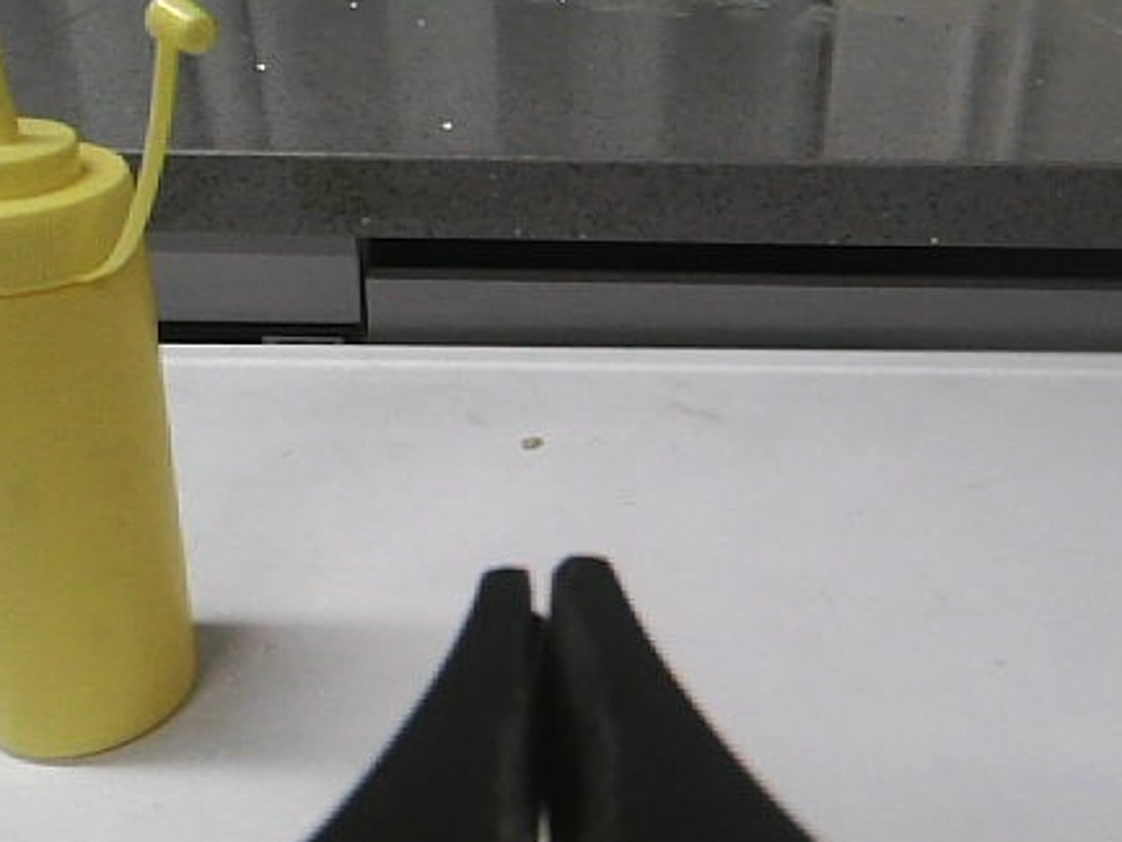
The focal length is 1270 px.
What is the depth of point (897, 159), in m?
0.581
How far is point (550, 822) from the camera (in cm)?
9.4
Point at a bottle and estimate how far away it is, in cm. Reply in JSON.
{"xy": [37, 472], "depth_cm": 32.3}
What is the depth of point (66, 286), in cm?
30.9
